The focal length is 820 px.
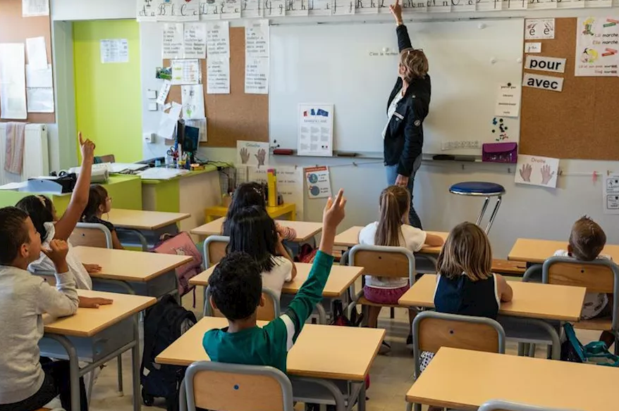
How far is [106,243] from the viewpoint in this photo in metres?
4.65

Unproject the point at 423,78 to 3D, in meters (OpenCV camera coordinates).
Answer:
(0.88, -0.99, 6.43)

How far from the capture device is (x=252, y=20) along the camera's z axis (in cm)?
718

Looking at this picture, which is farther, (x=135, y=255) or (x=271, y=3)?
(x=271, y=3)

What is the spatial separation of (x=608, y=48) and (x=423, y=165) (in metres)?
1.64

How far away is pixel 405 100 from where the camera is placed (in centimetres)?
642

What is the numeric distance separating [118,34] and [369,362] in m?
6.28

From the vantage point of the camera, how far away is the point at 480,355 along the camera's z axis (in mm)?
2717

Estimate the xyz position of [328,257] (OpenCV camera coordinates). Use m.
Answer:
(0.06, 0.17, 2.63)

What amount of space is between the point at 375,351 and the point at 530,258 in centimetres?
181

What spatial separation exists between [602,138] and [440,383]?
14.4 ft

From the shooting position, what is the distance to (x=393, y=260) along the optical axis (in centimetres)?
422

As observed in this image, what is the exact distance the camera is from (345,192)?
7.00m

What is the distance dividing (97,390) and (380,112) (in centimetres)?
363

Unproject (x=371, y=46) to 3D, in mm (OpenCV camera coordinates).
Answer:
(507, -1314, 6815)

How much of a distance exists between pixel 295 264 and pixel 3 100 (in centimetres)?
552

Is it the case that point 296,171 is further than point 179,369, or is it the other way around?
point 296,171

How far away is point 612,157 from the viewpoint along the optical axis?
6302 mm

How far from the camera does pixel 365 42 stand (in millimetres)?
6829

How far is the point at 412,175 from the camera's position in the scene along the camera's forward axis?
660cm

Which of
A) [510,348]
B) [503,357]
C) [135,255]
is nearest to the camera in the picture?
[503,357]

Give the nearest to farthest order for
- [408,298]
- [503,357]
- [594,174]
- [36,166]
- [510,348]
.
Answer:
[503,357], [408,298], [510,348], [594,174], [36,166]
